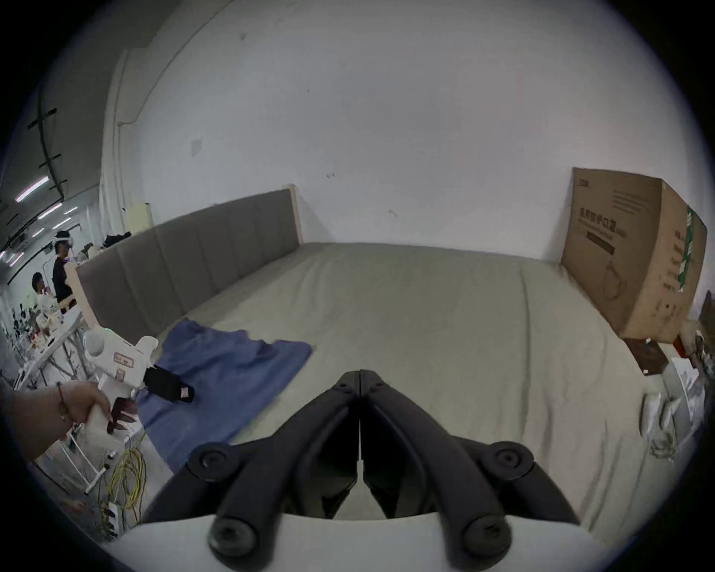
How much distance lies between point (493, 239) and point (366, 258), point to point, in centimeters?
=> 63
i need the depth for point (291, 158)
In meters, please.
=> 1.06
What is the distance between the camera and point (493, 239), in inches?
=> 34
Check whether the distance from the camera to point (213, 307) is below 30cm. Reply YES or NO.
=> NO
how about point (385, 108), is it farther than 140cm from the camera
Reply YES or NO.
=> NO
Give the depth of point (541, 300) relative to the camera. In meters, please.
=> 0.50
